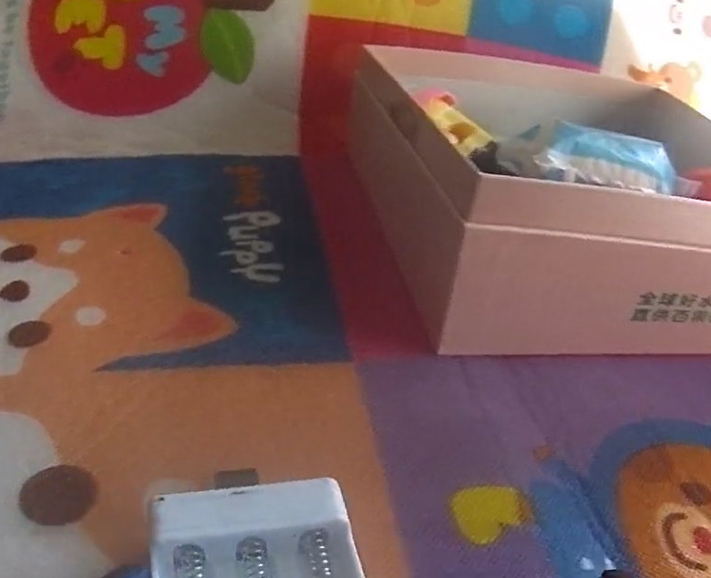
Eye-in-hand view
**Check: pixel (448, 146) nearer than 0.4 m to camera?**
Yep

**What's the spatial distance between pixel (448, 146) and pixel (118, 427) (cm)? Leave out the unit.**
14.2

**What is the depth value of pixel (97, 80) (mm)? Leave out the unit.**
371

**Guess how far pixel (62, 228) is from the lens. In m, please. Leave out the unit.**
0.298

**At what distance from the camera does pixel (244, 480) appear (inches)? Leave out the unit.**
7.2

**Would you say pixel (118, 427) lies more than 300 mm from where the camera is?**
Nope

